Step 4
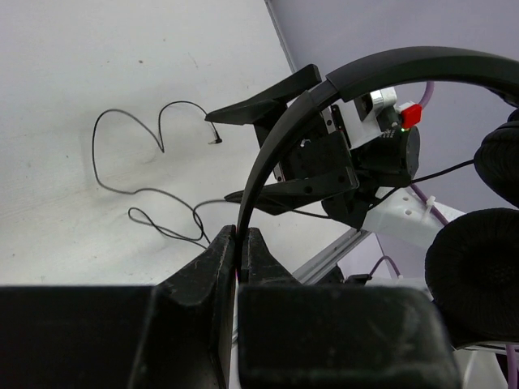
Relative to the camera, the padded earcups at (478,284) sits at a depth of 0.16 m.
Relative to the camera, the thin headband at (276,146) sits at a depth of 0.11 m.
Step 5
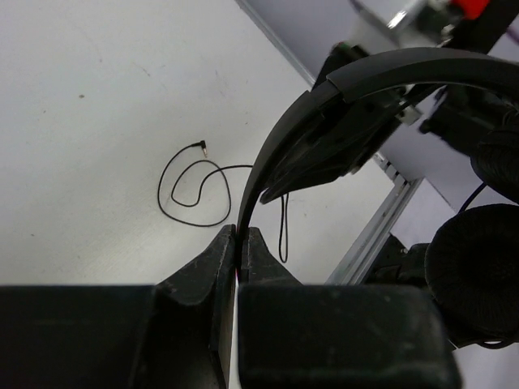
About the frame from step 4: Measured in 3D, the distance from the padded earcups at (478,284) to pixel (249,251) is 0.12 m.
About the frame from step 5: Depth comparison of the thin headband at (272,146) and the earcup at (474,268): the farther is the earcup.
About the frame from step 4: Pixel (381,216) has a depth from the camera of 0.41 m.
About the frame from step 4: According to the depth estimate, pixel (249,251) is 0.11 m from the camera.
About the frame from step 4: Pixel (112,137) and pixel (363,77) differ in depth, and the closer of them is pixel (363,77).
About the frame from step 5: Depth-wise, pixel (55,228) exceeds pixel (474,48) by 0.18 m.
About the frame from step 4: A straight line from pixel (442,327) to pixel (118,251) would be 0.50 m long.
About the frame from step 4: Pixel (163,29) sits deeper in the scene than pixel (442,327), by 0.56 m.
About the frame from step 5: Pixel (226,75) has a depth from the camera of 0.59 m.
